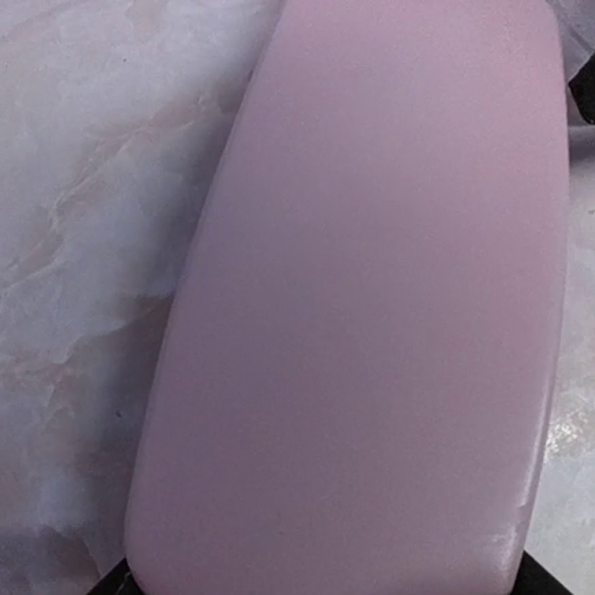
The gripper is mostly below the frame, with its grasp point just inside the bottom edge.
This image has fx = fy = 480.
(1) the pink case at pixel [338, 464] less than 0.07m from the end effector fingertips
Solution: Yes
